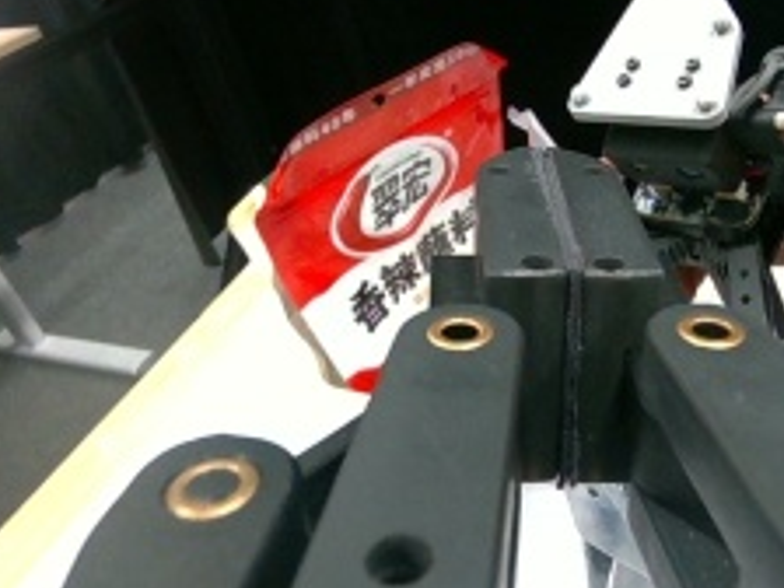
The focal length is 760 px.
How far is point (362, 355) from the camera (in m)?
0.43
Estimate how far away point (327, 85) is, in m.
1.50
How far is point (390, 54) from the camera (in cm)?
139.7
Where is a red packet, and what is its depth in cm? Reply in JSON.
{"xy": [365, 208], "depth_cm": 40.7}
